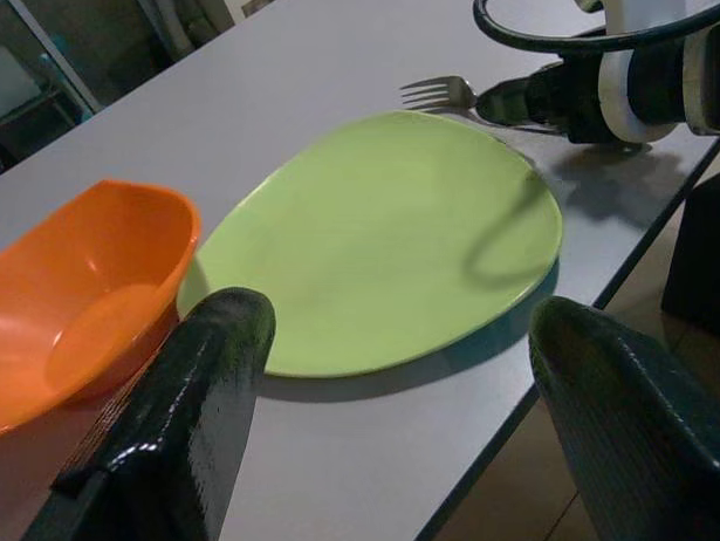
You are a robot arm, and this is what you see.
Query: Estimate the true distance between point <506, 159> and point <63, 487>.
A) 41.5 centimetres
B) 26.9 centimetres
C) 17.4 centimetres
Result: B
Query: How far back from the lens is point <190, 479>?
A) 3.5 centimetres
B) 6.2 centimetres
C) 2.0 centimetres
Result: B
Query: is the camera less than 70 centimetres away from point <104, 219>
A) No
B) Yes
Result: B
